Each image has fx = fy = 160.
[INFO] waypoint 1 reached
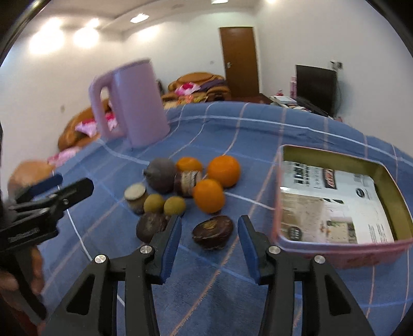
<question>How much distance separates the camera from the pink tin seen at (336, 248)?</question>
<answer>Around 9.0 centimetres</answer>
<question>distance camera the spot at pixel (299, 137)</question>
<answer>Around 24.8 centimetres</answer>
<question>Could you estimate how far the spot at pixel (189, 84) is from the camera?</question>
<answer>Around 309.7 centimetres</answer>
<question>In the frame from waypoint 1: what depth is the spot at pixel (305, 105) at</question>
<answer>Around 146.7 centimetres</answer>
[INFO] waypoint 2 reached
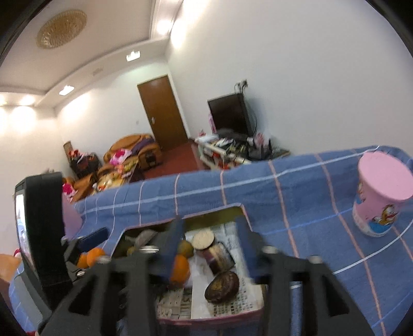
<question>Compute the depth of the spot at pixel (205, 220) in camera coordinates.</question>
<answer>Around 23.2 centimetres</answer>
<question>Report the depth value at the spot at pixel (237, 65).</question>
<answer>Around 129.0 centimetres</answer>
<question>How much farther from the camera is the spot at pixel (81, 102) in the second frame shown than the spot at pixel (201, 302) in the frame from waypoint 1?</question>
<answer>283.6 centimetres</answer>
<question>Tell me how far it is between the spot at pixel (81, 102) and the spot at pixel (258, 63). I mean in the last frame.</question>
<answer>Around 449.2 centimetres</answer>
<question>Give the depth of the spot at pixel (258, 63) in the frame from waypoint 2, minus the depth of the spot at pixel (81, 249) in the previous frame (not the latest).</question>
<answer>88.9 centimetres</answer>
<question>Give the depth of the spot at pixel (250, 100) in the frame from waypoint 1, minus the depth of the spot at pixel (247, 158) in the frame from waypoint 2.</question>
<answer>227.3 centimetres</answer>
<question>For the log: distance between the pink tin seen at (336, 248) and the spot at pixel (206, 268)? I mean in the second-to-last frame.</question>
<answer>Around 12.1 centimetres</answer>
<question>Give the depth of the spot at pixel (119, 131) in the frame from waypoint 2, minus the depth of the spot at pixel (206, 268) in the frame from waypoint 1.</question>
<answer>352.1 centimetres</answer>
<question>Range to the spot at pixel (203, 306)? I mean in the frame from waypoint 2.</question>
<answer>Around 13.6 centimetres</answer>
